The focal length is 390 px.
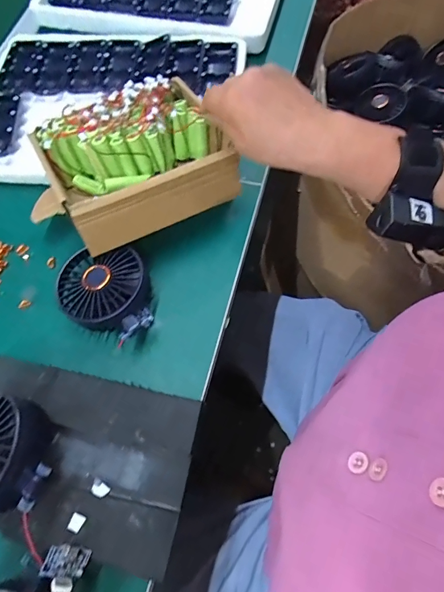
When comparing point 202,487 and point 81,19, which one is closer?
point 81,19

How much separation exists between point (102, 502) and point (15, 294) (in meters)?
0.23

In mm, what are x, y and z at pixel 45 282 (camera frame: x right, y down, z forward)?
(-190, -14, 418)

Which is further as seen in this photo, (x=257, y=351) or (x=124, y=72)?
(x=257, y=351)

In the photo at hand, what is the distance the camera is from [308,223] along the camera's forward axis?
2.160 ft

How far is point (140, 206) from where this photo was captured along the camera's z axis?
14.40 inches

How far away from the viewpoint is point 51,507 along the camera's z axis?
1.009ft

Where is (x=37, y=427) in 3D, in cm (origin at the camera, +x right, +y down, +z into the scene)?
(-15.5, 11.0, 32.5)

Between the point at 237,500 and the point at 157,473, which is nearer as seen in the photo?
the point at 157,473

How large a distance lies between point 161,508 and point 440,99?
2.351 feet

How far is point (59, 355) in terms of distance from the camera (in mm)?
385

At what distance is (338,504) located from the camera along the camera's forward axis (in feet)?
0.70

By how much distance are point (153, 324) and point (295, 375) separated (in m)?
0.28

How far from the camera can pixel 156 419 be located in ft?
1.08

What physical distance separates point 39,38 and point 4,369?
1.453 ft

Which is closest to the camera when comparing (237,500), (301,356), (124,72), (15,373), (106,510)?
(106,510)

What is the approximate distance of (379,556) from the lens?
17.7 centimetres

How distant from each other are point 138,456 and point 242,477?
712 millimetres

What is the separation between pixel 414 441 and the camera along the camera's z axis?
0.659ft

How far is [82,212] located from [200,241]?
13.6cm

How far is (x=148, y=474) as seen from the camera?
32.5 centimetres

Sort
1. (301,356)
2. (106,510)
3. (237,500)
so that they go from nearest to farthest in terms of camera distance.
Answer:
(106,510), (301,356), (237,500)

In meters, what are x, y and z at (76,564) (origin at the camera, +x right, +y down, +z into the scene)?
(-0.108, 0.199, 0.287)
